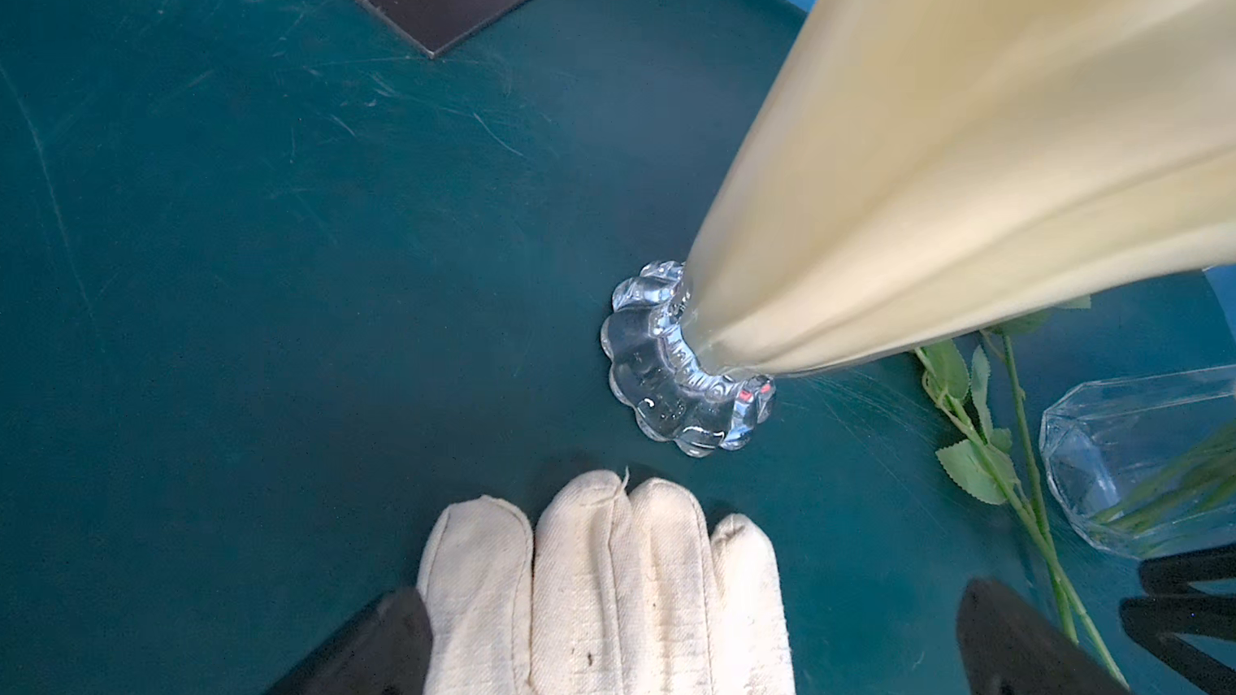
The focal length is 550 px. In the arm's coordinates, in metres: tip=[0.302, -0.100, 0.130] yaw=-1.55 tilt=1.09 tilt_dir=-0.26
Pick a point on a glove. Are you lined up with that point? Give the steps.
Glove: pixel (633, 632)
Spot straight below the gripper: (540, 607)
Offset right in the image ≈ 0.031 m
Offset up in the image ≈ -0.007 m
Image right, in the arm's axes = (cos(yaw), sin(yaw)) = (cos(-1.55), sin(-1.55)) = (0.021, -1.000)
Image up, in the arm's axes = (-sin(yaw), cos(yaw)) = (1.000, 0.021)
Move = offset right × image right + offset up × image up = 0.031 × (0.021, -1.000) + (-0.007) × (1.000, 0.021) = (-0.006, -0.031) m
Goal = tip + move = (0.302, -0.100) + (-0.006, -0.031) = (0.296, -0.131) m
Length of the move = √((-0.006)² + (-0.031)²) = 0.032 m
Lined up (within 0.02 m)? 0.032 ≥ 0.02, so no
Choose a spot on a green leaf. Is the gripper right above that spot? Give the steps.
Green leaf: pixel (958, 459)
Spot straight below the gripper: (540, 607)
Offset right in the image ≈ 0.219 m
Offset up in the image ≈ 0.069 m
Image right, in the arm's axes = (cos(yaw), sin(yaw)) = (cos(-1.55), sin(-1.55)) = (0.021, -1.000)
Image up, in the arm's axes = (-sin(yaw), cos(yaw)) = (1.000, 0.021)
Move = offset right × image right + offset up × image up = 0.219 × (0.021, -1.000) + 0.069 × (1.000, 0.021) = (0.074, -0.218) m
Goal = tip + move = (0.302, -0.100) + (0.074, -0.218) = (0.376, -0.318) m
Length of the move = √(0.074² + (-0.218)²) = 0.230 m
Lined up (within 0.02 m)? 0.230 ≥ 0.02, so no
